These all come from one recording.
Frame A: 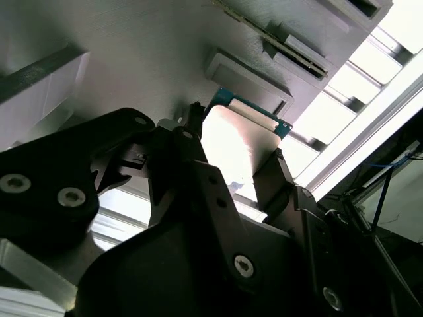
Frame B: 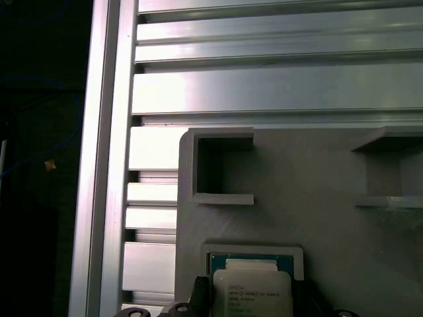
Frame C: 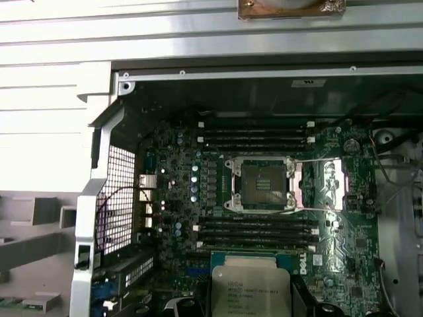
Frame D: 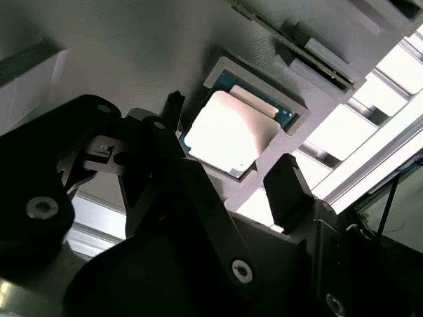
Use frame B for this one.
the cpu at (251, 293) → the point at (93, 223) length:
0.114 m
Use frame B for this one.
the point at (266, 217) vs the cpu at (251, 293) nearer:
the cpu at (251, 293)
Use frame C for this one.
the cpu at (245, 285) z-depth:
0.141 m
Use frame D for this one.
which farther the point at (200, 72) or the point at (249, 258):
the point at (200, 72)
